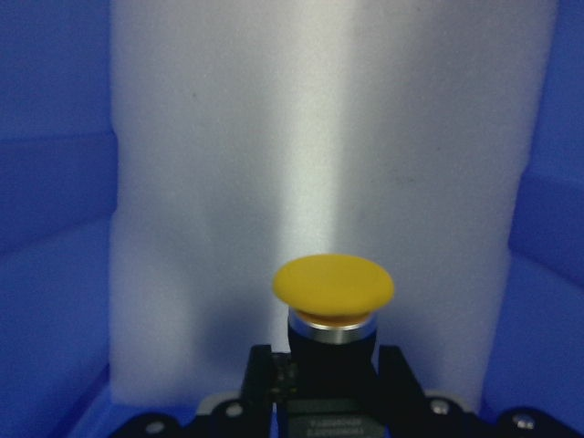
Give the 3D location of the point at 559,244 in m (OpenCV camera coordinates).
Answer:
(0.095, 0.009, 0.151)

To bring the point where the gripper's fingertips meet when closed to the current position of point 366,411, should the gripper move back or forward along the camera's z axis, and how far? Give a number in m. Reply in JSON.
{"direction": "back", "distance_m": 0.030}

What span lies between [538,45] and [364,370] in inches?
5.61

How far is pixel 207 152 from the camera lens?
177 millimetres

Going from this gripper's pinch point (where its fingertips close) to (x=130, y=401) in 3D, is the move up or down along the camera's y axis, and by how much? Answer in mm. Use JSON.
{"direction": "down", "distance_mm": 28}

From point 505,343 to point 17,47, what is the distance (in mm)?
207

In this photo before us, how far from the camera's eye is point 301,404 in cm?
13.0

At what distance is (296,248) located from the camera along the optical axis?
185 millimetres

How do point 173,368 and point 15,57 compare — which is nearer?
point 15,57

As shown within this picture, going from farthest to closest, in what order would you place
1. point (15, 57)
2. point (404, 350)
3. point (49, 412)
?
point (404, 350)
point (49, 412)
point (15, 57)

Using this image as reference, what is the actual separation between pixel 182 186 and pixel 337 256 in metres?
0.07

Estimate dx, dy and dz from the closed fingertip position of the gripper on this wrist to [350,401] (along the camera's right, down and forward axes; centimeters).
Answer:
(0.6, -0.1, -2.9)

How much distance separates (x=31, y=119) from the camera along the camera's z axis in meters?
0.12

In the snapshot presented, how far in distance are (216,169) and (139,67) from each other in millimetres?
51

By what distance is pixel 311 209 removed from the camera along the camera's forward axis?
0.596ft

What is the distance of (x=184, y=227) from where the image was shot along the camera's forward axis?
18.3 centimetres

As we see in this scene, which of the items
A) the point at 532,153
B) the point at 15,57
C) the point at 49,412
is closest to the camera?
the point at 15,57

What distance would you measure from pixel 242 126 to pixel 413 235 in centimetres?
8.6

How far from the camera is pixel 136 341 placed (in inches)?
7.62

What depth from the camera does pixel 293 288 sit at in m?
0.14

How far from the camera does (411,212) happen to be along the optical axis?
181 mm

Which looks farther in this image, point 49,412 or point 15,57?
point 49,412

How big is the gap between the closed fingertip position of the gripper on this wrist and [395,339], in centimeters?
4.8

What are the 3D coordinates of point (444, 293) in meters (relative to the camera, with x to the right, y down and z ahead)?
(0.067, 0.033, 0.188)

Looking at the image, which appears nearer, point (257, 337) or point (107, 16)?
point (107, 16)

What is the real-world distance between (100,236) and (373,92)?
0.412ft

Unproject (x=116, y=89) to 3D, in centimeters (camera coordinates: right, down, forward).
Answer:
(-7.2, -5.3, 17.3)
